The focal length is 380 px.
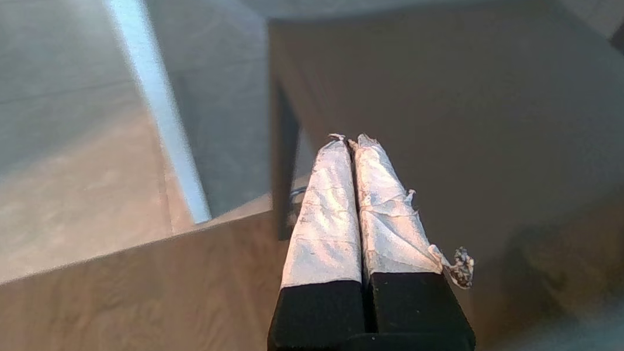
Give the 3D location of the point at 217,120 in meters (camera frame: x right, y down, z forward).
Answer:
(-0.294, -0.171, 1.184)

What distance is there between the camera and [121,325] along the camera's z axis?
2.588 feet

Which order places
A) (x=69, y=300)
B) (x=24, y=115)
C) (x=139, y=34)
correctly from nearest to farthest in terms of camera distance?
(x=139, y=34), (x=69, y=300), (x=24, y=115)

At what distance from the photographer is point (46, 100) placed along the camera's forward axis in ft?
3.81

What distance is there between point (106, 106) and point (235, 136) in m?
0.41

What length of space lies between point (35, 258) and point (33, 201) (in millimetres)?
166

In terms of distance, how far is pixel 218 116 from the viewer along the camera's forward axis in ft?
3.92

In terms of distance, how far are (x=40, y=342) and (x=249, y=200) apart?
53.0cm

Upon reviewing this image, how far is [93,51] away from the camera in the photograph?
132.9 centimetres

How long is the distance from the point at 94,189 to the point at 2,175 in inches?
9.85

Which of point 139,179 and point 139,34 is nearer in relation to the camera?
point 139,34

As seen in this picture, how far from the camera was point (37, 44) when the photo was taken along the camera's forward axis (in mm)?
1337

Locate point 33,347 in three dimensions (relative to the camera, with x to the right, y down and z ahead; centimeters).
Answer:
(-55.0, 33.9, 75.0)

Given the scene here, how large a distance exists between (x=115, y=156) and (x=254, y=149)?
380mm

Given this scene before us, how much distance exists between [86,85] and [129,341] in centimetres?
84.9

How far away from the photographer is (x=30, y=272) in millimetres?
847

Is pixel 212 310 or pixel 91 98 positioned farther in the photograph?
pixel 91 98

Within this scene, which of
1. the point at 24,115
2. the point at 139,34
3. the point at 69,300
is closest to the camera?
the point at 139,34

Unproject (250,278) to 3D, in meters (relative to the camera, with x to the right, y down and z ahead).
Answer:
(-0.139, 0.235, 0.865)

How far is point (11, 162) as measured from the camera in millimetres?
1012

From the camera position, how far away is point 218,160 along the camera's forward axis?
1.08 m

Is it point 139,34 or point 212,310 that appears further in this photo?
point 212,310

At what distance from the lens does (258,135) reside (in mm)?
1161
